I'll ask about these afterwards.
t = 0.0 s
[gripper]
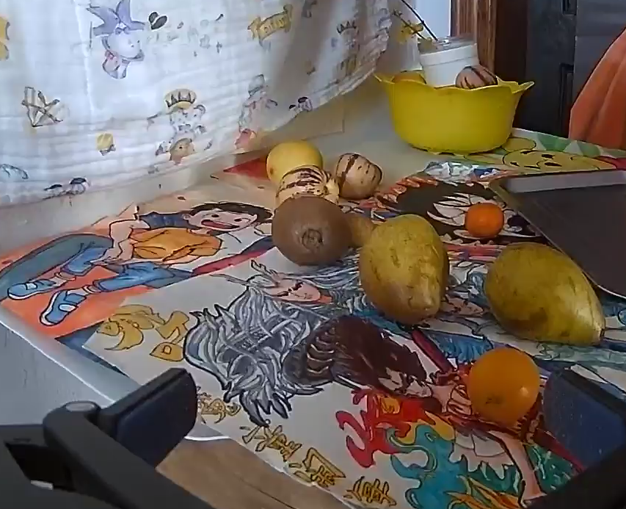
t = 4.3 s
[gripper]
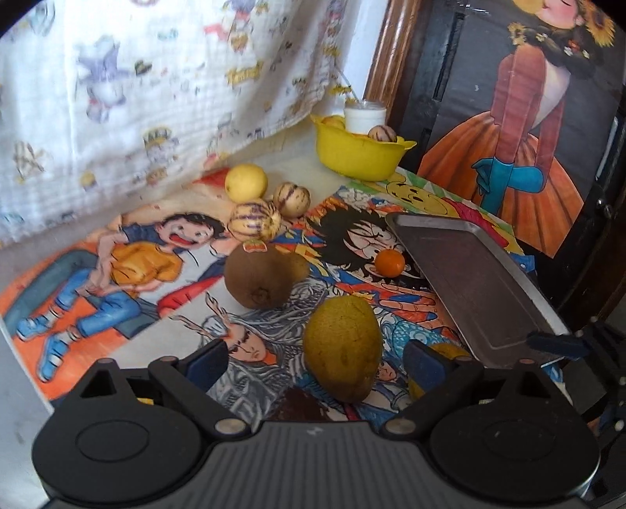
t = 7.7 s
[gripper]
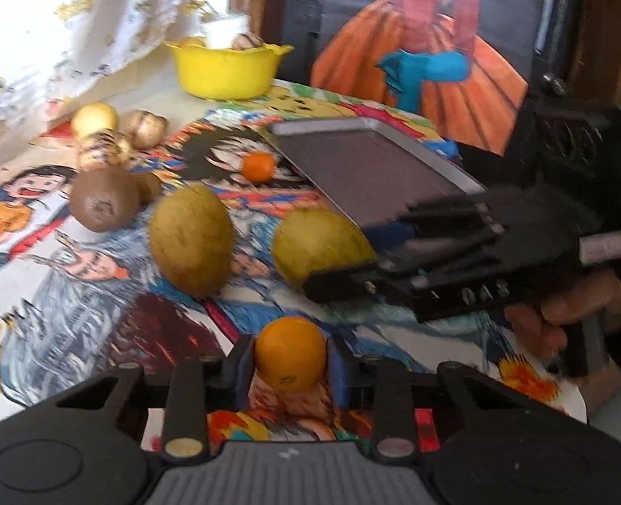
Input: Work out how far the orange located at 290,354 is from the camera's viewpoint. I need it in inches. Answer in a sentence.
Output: The orange located at 290,354 is at a depth of 5.3 inches.
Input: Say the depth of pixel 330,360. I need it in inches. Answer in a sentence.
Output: The distance from the camera to pixel 330,360 is 5.1 inches.
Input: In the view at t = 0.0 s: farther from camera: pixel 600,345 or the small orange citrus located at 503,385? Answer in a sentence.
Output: Comparing pixel 600,345 with the small orange citrus located at 503,385, the object at greater depth is pixel 600,345.
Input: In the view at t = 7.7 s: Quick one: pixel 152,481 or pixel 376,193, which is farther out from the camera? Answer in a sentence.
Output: Of the two, pixel 376,193 and pixel 152,481, the farther is pixel 376,193.
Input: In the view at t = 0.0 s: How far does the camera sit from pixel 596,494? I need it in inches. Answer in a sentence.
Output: As far as I can tell, pixel 596,494 is 2.4 inches from the camera.
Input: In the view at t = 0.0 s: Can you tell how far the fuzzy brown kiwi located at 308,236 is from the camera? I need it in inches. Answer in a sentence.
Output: From where the picture was taken, the fuzzy brown kiwi located at 308,236 is about 14.4 inches away.
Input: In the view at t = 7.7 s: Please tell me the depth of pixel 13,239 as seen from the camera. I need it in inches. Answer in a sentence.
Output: The camera's distance to pixel 13,239 comes out to 8.4 inches.
